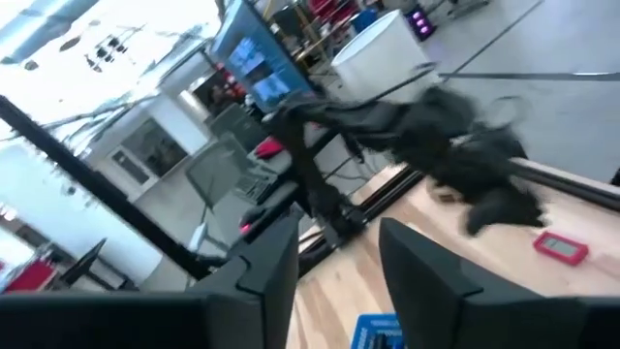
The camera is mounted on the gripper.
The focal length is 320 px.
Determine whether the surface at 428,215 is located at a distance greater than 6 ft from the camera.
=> no
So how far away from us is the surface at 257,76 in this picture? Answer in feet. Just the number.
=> 4.3
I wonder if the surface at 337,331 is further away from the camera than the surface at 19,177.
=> no
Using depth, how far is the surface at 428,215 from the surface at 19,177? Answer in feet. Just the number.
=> 16.0
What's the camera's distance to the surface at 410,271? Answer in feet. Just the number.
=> 0.3
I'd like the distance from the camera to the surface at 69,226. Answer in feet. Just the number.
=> 13.1
